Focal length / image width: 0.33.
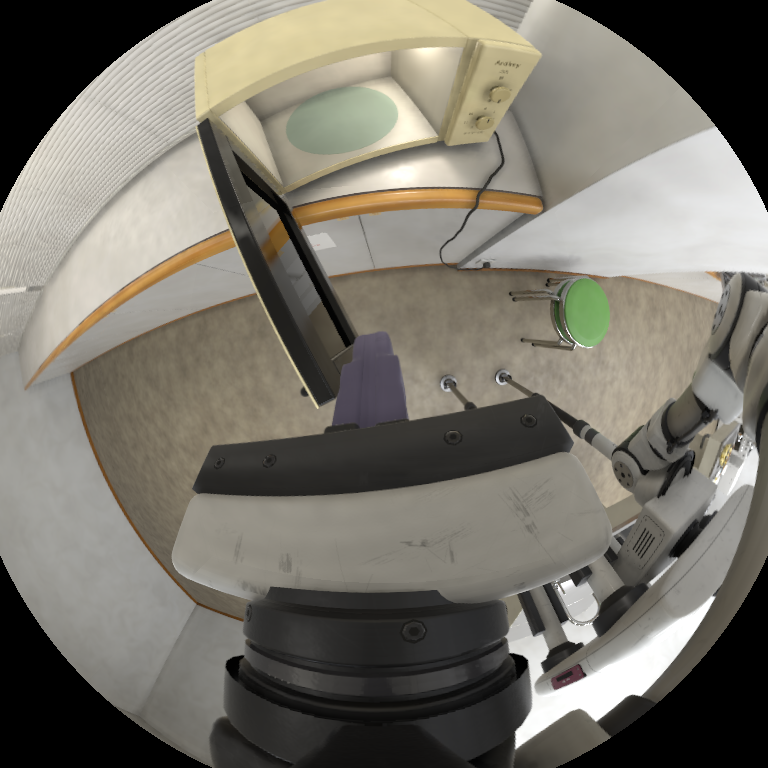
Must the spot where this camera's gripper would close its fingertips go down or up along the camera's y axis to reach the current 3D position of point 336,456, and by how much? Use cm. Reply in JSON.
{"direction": "down", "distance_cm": 4.0}

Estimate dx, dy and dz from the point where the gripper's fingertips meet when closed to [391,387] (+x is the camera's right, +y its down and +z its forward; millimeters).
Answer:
(9, 23, -51)

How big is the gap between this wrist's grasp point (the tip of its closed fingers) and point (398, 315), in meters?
1.217

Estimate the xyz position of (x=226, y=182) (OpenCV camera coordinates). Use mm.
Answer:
(-146, -187, 149)

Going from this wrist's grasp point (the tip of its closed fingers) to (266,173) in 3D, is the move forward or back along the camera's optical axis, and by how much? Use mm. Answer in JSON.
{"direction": "forward", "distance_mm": 154}

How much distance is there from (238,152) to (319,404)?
34.9 centimetres

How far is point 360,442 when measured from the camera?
0.212 feet

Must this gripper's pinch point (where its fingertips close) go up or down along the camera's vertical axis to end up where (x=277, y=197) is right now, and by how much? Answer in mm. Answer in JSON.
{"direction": "up", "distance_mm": 300}

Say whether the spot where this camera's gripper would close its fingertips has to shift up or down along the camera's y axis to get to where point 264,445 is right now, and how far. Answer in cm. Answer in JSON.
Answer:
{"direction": "down", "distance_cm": 4.1}

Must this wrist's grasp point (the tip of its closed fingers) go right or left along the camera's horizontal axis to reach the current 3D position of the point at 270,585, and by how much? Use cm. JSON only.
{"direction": "left", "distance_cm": 1.7}

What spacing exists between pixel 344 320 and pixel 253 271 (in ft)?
0.825

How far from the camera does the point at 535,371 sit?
4.500 ft

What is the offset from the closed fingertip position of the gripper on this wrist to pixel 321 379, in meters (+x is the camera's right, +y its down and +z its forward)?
(-0.043, 0.018, 0.043)

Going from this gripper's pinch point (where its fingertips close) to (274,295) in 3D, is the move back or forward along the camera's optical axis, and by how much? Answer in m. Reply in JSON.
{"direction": "forward", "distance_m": 0.027}

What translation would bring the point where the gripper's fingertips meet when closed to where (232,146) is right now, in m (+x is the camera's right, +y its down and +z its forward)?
(-0.186, -0.278, 0.025)

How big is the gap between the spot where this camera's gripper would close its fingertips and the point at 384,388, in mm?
56

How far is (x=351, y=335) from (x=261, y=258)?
0.261m

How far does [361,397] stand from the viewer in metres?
0.100

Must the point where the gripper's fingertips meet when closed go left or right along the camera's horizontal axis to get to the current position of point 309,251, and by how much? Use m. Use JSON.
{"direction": "left", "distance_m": 0.125}

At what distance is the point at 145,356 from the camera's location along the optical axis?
139.4 cm
